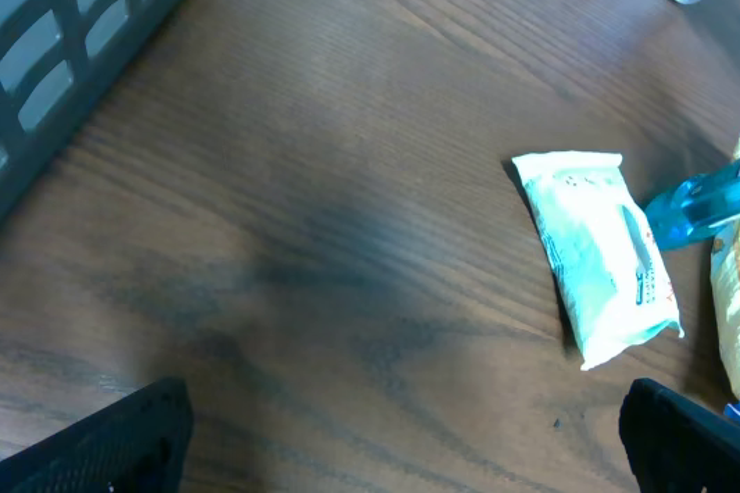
How far is the white wipes pack at pixel (604,258) displaced sideways from the gripper fingers, in centimetres?
right by 10.5

What distance along the pointing axis separates the jaws from the white wipes pack at pixel (604,258), in centimetres?
13.6

